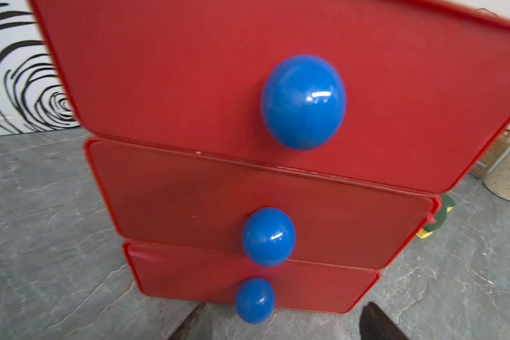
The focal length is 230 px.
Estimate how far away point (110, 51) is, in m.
0.08
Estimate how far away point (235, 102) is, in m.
0.09
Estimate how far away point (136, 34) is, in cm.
8.0
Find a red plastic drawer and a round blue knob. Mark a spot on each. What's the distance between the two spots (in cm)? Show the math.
Red plastic drawer: at (185, 273), depth: about 17.4 cm
Round blue knob: at (304, 97), depth: about 7.3 cm
Difference across the image: about 12.1 cm
Depth difference = 17.4 - 7.3 = 10.1 cm
Total distance = sqrt(difference across the image^2 + depth difference^2) = sqrt(12.1^2 + 10.1^2) = 15.8 cm
